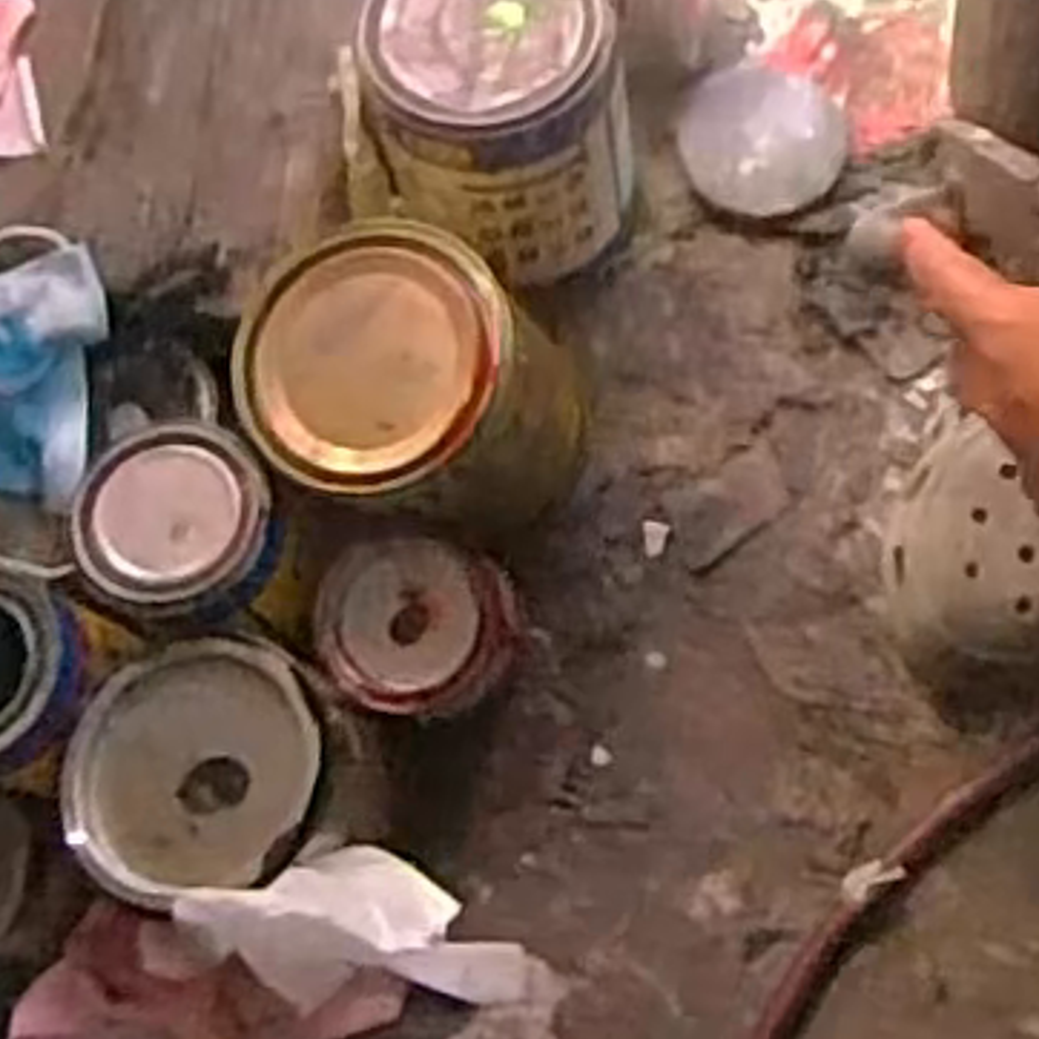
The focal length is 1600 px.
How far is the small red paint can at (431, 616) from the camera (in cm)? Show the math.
Edge pixels: (311, 627), (523, 627)
Actual size ≈ 8.7 cm
Size in the image = 523 - 311 = 212 px
Distance from the camera = focal length × actual size / size in the image = 1600 × 8.7 / 212 = 65.7 cm
